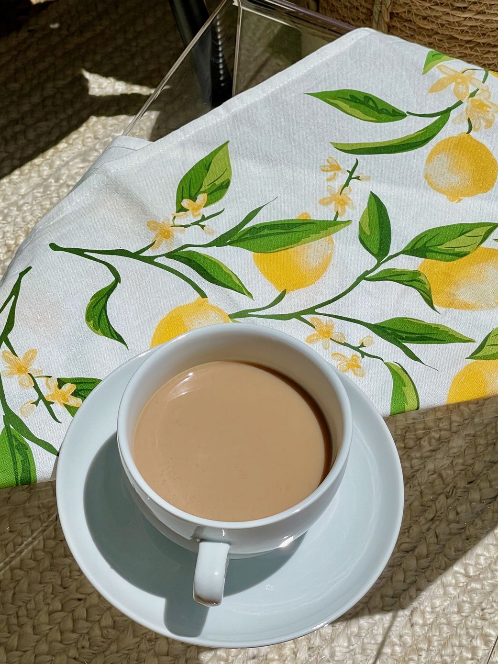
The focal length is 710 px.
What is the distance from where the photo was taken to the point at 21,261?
47cm

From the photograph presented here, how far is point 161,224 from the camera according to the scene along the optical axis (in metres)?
0.47

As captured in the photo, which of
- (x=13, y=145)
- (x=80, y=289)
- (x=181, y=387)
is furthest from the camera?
(x=13, y=145)

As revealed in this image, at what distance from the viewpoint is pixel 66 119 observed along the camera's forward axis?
1.06 m

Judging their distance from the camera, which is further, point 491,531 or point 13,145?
point 13,145

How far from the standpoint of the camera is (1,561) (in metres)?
0.47

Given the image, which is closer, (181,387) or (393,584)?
(181,387)

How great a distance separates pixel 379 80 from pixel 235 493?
33cm

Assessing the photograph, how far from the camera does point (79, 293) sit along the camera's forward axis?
0.45m

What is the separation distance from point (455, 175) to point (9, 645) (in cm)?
43

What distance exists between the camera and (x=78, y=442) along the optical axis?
40 centimetres

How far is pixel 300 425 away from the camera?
0.38m

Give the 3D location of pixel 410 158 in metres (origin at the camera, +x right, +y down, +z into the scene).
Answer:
(0.11, -0.12, 0.49)

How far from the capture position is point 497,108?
507 mm

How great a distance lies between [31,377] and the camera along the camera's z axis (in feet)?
1.39

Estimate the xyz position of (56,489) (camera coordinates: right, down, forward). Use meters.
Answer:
(-0.10, 0.09, 0.38)

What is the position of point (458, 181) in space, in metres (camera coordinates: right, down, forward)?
(0.14, -0.10, 0.49)

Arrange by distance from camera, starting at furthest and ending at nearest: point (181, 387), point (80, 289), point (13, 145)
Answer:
point (13, 145) → point (80, 289) → point (181, 387)

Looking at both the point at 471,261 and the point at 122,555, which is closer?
the point at 122,555

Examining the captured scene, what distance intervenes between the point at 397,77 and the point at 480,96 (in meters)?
0.06

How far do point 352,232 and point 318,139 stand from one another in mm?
81

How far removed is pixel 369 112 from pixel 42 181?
63 centimetres

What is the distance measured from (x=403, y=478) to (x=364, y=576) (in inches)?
2.5
